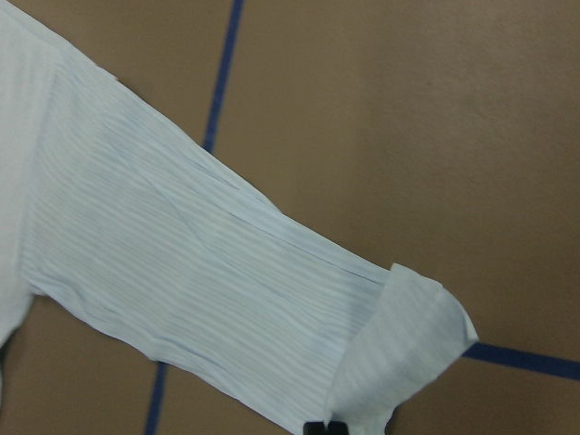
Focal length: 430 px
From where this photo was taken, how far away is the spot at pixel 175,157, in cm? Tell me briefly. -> Seen from the camera, the spot at pixel 175,157 lies at a depth of 34.0 centimeters.
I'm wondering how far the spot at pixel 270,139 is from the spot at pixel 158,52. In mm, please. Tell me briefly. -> Between the spot at pixel 158,52 and the spot at pixel 270,139, the distance is 139 millimeters.
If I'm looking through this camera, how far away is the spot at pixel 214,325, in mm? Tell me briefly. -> From the viewpoint of this photo, the spot at pixel 214,325 is 300 millimeters away.
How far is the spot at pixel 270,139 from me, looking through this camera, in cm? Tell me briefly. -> The distance between the lens and the spot at pixel 270,139 is 32.1 centimeters.
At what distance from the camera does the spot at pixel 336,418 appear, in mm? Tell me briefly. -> The spot at pixel 336,418 lies at roughly 171 millimeters from the camera.
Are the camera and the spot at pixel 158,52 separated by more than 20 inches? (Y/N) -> N
